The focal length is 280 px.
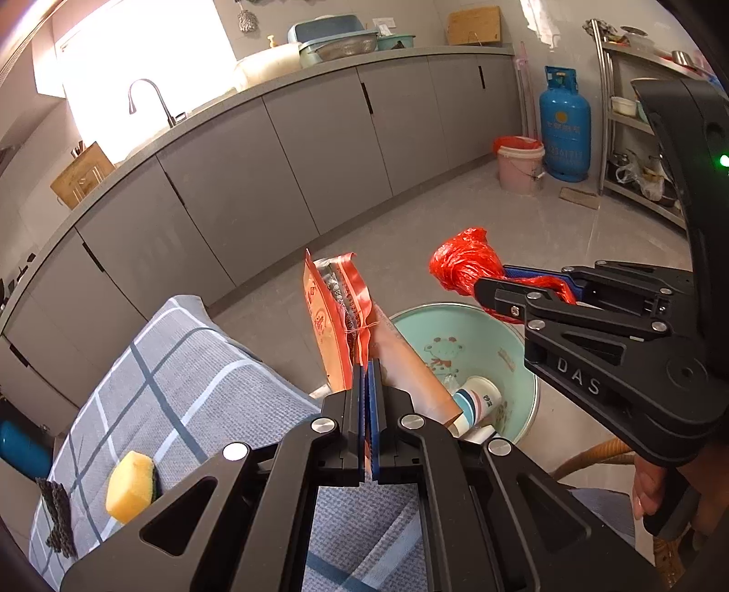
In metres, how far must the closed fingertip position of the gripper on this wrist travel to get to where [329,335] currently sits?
0.038

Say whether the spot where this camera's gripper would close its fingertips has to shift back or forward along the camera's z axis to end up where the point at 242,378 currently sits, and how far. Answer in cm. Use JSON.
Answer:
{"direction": "forward", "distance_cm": 9.7}

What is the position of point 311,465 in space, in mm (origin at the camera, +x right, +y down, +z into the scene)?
(-13, 44, 65)

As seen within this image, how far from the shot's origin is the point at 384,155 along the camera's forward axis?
1130 millimetres

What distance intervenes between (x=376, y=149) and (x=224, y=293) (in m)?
0.896

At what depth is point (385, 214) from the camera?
1.310m

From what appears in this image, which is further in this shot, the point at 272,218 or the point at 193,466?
the point at 272,218

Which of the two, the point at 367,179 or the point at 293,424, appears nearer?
the point at 293,424

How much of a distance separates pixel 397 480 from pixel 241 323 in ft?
3.656

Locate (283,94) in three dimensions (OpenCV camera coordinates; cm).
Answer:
(-27.8, -73.5, 78.5)

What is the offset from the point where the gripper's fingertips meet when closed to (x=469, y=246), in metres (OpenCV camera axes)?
(0.074, -0.070, 0.048)

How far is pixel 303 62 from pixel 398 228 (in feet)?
2.901

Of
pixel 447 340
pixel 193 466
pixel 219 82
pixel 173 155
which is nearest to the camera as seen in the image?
pixel 193 466

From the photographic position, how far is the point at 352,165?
3.572ft

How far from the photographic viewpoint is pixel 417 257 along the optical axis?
41.14 inches

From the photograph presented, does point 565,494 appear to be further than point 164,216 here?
No

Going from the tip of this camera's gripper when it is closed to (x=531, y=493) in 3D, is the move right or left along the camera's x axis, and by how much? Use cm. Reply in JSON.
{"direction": "right", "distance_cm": 4.3}

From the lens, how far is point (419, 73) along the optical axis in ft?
3.145

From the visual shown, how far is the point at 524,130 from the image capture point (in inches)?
55.40

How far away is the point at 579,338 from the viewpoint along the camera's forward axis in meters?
0.072

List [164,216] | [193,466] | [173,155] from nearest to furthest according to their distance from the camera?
[193,466]
[173,155]
[164,216]

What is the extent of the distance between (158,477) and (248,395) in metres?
0.130

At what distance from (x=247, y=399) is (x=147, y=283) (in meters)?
1.007

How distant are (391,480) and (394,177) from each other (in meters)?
1.317

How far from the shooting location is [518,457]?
58 millimetres

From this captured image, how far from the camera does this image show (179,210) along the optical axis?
82.0 cm

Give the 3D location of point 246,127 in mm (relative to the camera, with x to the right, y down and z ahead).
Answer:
(-401, -600, 795)
